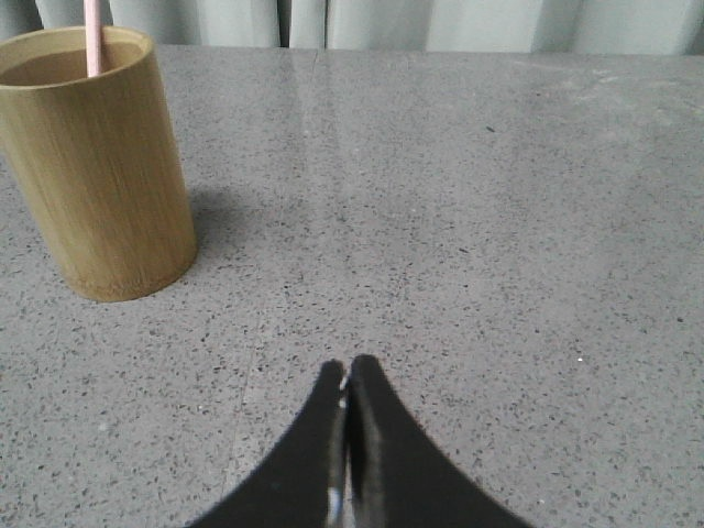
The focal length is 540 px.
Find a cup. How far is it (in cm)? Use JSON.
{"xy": [89, 143], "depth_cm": 24.9}
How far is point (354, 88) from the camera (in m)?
0.543
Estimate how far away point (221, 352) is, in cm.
28.4
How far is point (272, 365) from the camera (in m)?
0.278
